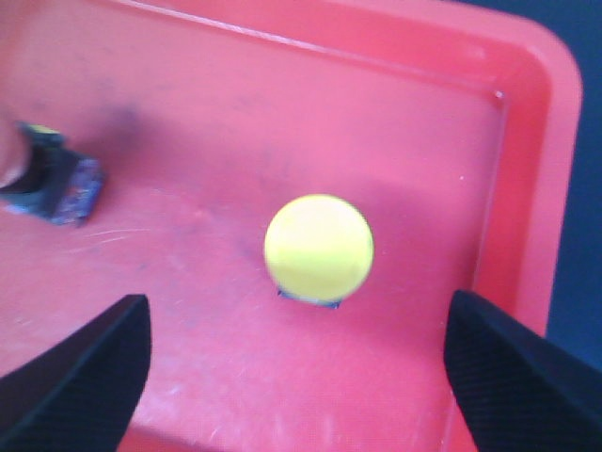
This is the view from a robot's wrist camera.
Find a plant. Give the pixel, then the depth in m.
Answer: I can't tell, because I don't see any plant.
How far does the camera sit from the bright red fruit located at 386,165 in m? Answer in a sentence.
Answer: This image doesn't seem to have a bright red fruit in it.
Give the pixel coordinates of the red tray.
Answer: 527,141
